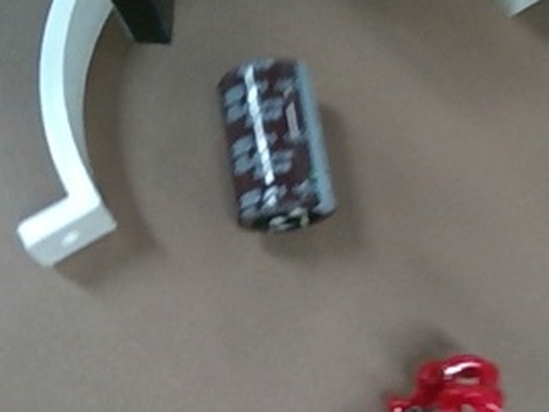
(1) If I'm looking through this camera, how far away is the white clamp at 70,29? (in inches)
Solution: Somewhere near 10.0 inches.
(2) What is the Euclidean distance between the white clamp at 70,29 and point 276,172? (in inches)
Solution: Somewhere around 3.1 inches.
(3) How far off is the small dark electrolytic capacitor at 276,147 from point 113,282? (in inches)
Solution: Looks like 2.7 inches.
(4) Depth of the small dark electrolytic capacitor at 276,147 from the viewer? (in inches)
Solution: It's roughly 9.5 inches from the lens.
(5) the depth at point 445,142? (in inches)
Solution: 10.4 inches, roughly.
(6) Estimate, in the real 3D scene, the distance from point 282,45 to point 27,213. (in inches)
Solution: Straight line: 3.9 inches.
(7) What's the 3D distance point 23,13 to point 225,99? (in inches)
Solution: Somewhere around 3.2 inches.
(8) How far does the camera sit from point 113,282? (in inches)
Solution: Looks like 10.0 inches.
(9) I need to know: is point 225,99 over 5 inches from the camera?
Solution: Yes
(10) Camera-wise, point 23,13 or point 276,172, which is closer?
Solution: Point 276,172 is closer to the camera.
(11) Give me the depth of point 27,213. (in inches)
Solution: I'd estimate 10.3 inches.
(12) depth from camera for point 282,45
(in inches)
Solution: Roughly 10.8 inches.
